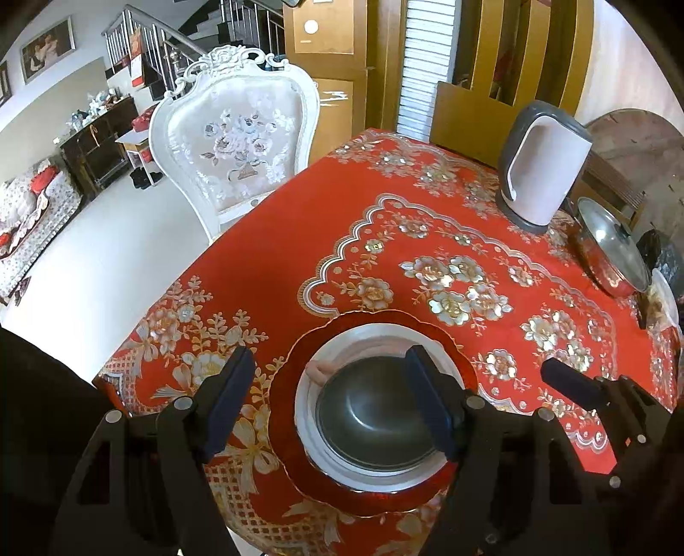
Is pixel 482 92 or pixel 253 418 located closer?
pixel 253 418

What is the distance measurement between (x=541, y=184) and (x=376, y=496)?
0.529m

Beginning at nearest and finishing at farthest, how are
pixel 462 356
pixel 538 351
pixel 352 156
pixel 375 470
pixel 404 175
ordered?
pixel 375 470 → pixel 462 356 → pixel 538 351 → pixel 404 175 → pixel 352 156

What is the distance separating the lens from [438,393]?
0.080m

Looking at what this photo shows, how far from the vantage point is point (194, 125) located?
54.1cm

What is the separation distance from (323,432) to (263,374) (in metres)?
0.121

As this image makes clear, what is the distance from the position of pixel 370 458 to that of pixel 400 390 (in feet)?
0.200

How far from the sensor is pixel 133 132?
1704 millimetres

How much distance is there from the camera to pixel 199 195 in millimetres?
680

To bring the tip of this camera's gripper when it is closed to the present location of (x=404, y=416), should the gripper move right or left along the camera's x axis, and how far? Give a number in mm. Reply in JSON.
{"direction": "right", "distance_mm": 60}

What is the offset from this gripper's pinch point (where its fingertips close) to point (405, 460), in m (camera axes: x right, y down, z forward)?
(0.060, 0.105, 0.034)

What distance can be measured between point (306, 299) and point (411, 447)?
21.8cm

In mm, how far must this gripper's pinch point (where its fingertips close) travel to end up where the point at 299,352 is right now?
123

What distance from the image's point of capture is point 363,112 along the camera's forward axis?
0.922m

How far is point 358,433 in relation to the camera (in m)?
0.185

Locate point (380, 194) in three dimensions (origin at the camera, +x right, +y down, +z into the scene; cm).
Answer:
(9.5, -15.8, 46.2)

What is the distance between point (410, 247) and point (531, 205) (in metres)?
0.282

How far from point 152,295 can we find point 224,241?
3.953 feet

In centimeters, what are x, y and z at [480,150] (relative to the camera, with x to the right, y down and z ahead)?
(60.1, -51.4, 82.8)

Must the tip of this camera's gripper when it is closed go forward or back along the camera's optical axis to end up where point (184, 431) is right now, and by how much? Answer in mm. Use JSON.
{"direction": "back", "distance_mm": 68}

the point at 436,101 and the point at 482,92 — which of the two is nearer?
the point at 482,92

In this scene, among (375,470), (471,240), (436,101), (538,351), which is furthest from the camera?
(436,101)

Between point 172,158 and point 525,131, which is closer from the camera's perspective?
point 525,131

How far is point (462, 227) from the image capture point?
1.355 feet

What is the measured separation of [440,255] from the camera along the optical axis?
0.376 m

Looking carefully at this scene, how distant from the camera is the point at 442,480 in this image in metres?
0.169

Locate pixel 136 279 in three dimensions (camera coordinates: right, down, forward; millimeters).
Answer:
(-1190, -4, 1317)
